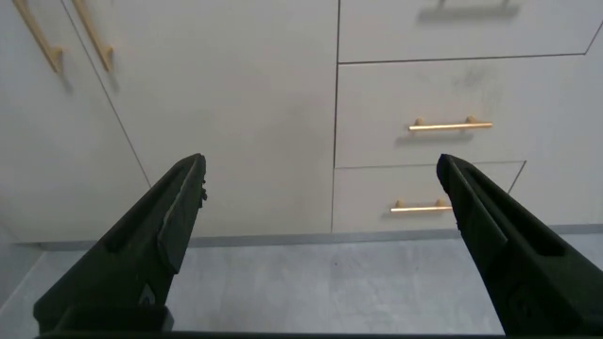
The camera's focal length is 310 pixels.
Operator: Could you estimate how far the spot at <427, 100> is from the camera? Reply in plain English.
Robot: That's 20.6 in.
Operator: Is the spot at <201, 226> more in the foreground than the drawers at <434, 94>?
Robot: no
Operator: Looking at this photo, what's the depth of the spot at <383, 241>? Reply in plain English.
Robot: That's 31.7 in.
